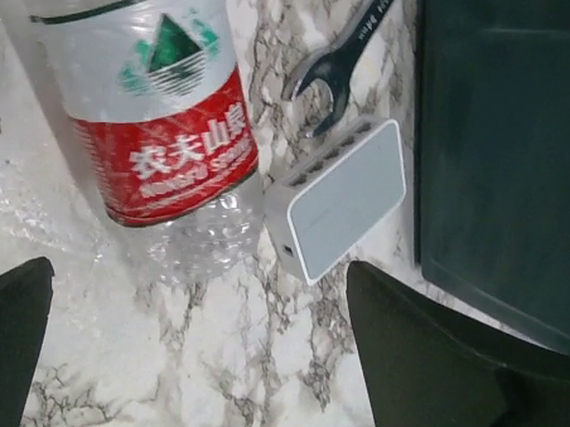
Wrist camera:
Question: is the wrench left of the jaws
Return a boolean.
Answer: false

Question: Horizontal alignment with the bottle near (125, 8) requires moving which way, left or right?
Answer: left

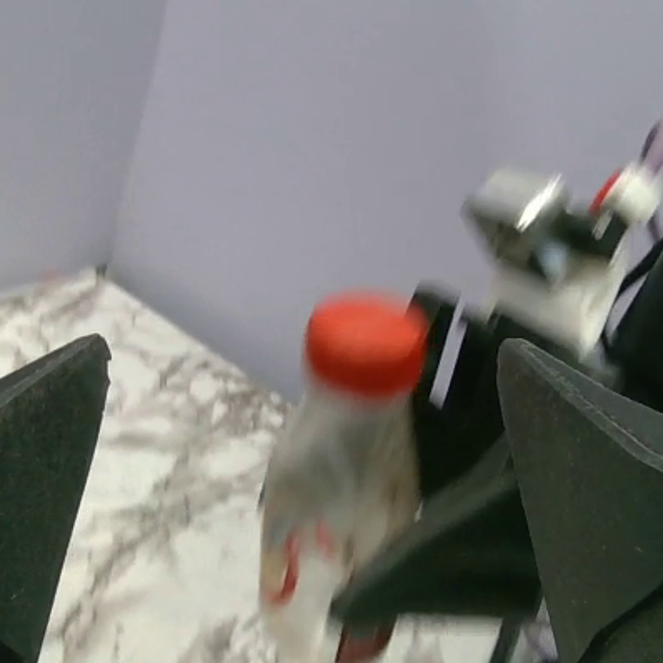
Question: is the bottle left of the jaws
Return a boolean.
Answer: false

